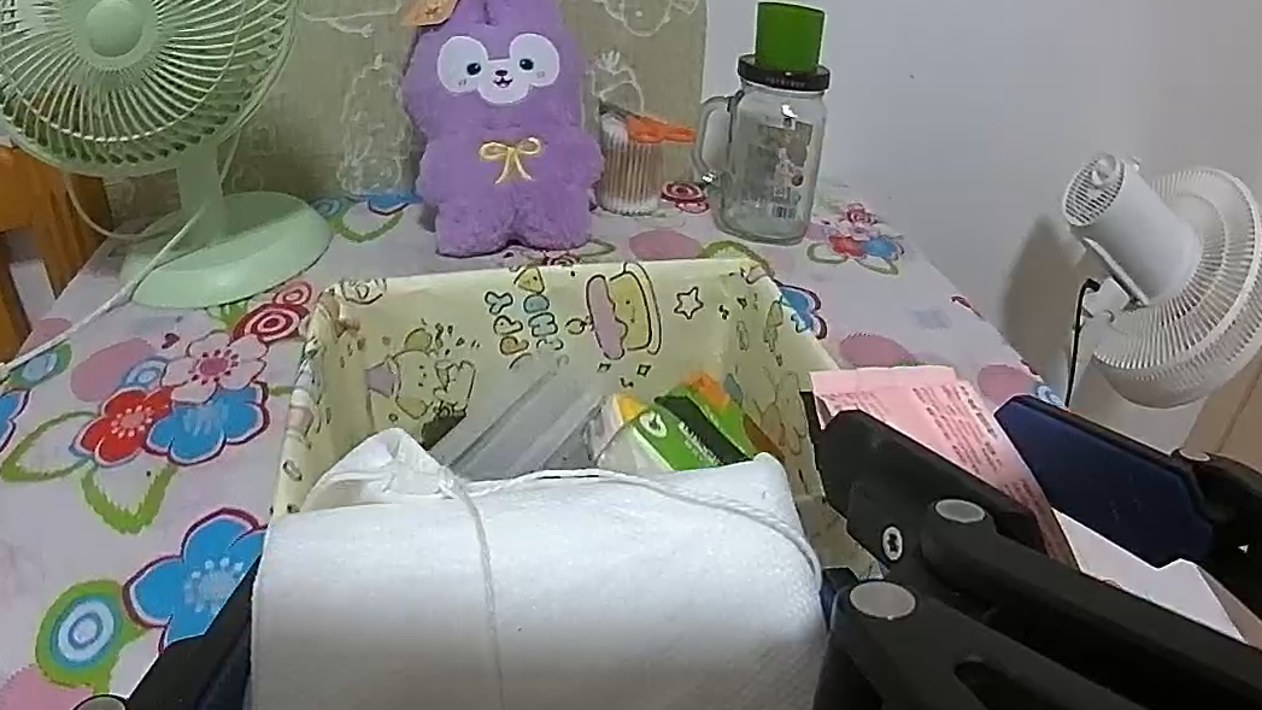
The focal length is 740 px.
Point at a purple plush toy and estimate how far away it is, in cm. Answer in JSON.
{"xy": [499, 116], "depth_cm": 51.0}
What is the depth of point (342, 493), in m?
0.108
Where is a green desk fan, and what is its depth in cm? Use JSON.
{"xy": [130, 57], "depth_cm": 34.3}
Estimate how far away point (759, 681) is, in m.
0.088
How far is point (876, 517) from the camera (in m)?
0.104
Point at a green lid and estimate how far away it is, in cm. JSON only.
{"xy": [788, 37], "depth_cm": 48.6}
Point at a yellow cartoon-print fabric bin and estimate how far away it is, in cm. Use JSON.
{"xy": [422, 344], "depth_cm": 31.9}
